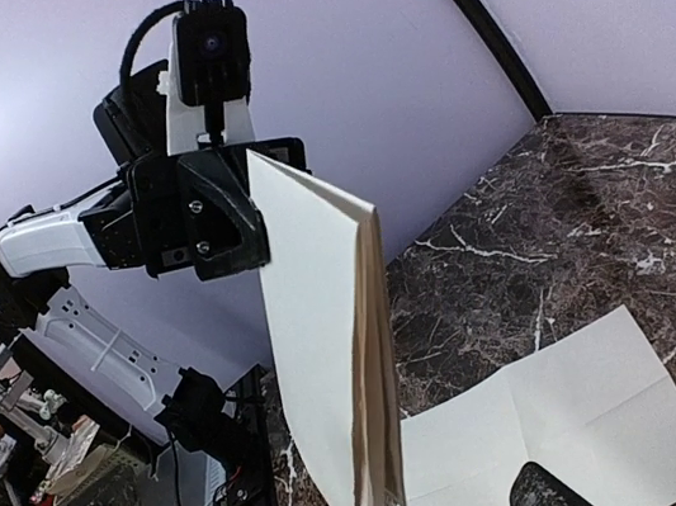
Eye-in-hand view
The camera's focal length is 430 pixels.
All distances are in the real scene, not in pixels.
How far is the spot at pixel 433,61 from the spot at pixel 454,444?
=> 24 inches.
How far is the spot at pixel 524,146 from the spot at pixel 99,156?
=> 28 inches.
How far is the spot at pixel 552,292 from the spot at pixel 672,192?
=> 7 inches.
